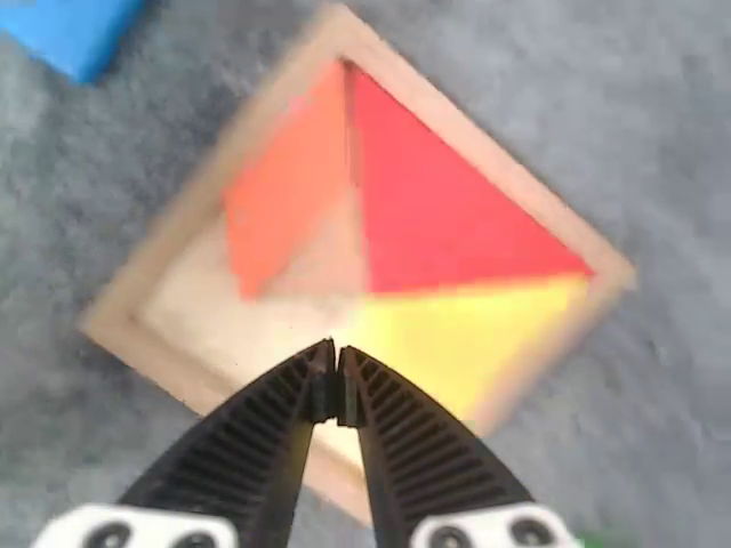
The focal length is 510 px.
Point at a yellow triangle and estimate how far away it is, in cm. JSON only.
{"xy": [468, 336], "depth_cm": 16.0}
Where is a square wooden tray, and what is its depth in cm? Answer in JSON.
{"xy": [225, 176], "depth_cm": 14.9}
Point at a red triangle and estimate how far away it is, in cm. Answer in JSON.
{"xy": [446, 206], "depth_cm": 15.2}
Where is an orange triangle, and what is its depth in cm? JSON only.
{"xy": [291, 194], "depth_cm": 14.9}
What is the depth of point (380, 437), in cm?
9.5
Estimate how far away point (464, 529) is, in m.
0.07
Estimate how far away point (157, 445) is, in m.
0.17
